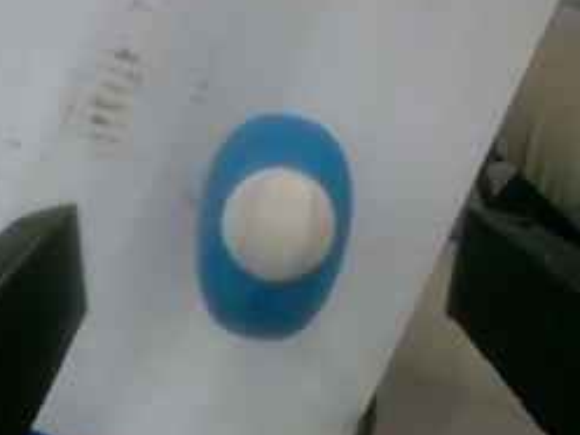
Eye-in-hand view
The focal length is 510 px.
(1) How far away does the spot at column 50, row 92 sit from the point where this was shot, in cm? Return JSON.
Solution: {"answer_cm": 31.4}
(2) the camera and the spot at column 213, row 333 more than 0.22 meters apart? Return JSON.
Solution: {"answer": true}
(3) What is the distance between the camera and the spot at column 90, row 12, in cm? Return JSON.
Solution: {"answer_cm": 31.1}
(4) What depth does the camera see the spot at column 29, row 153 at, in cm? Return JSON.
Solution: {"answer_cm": 31.7}
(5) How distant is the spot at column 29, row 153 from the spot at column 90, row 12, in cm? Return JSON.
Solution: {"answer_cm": 10.0}
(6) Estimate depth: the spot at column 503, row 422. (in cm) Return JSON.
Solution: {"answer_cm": 103.7}
